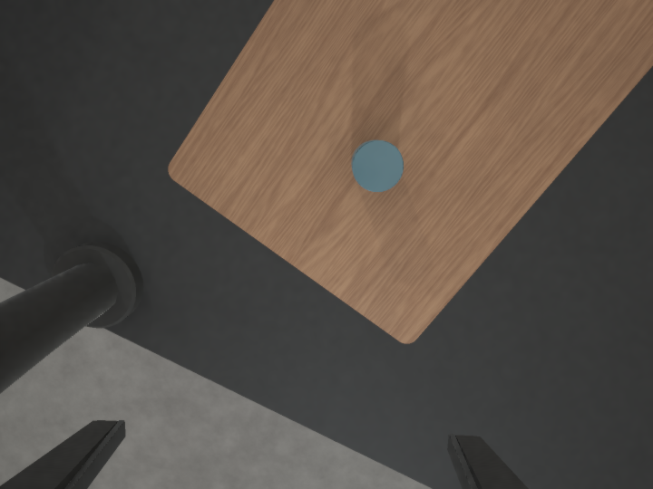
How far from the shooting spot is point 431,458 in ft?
1.690

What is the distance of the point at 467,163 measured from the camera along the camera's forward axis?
439mm

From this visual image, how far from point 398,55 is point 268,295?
0.270 m

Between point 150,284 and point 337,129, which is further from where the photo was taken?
point 150,284

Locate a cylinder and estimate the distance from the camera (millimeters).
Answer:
(377,166), 388 millimeters

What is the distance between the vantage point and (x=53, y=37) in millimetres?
427

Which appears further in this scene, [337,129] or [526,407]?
[526,407]

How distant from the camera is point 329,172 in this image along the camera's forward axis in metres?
0.446

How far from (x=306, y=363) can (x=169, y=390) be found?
930 mm

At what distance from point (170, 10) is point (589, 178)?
0.429 m

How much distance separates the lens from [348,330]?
0.484 metres

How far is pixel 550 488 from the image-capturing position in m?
0.518

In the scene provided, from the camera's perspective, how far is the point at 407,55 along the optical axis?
41.9 cm

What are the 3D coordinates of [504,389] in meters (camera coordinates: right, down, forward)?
(0.195, 0.159, 0.492)

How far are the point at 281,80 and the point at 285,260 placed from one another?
178 mm

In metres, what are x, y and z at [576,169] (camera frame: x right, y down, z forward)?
(0.242, -0.072, 0.436)

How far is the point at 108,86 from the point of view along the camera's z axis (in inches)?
17.15

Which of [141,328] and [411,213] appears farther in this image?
[141,328]
